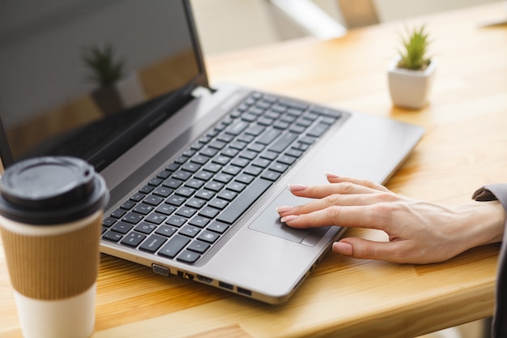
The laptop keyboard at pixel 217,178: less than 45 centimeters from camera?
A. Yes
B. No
B
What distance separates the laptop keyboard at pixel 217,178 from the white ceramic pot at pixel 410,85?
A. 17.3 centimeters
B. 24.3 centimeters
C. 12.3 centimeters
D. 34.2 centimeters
D
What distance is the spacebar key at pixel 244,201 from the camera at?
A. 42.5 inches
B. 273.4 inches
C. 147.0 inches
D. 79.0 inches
A
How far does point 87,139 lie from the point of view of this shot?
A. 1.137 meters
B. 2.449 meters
A
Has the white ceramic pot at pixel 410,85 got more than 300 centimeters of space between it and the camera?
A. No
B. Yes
A
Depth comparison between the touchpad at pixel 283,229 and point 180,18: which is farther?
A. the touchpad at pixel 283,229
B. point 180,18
B
